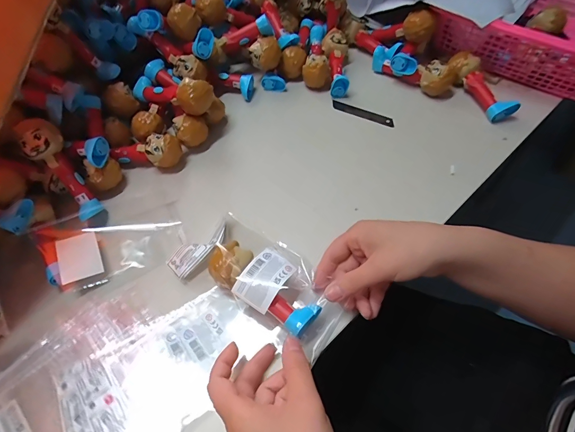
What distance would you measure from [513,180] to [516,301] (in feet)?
3.95

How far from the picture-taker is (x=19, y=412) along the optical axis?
11.81 inches

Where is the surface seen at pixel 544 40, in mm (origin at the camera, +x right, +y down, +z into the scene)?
(336, -229, 437)

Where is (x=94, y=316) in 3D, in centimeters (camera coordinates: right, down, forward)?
(-20.2, 10.4, 34.9)

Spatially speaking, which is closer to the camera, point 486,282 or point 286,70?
point 486,282

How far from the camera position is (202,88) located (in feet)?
1.41

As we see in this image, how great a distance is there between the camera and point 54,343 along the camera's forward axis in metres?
0.33

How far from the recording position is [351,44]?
579 millimetres

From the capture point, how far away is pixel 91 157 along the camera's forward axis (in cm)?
40.0

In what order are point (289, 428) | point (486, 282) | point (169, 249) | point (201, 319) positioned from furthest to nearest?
point (169, 249), point (201, 319), point (486, 282), point (289, 428)

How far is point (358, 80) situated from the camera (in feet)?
1.73

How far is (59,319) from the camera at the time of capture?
1.151 ft

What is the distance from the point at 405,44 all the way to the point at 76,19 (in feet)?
1.53

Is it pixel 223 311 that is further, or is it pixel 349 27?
pixel 349 27

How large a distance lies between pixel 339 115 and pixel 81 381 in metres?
0.46

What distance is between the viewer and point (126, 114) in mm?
475

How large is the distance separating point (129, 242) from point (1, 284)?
13.8 cm

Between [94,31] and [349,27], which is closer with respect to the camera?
[94,31]

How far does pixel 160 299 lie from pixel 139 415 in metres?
0.11

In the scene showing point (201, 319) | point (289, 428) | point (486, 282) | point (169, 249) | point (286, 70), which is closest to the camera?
point (289, 428)

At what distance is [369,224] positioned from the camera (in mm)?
328

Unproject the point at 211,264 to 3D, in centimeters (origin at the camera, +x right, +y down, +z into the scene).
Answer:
(-7.8, 4.9, 34.0)

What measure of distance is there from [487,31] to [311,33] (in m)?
0.27
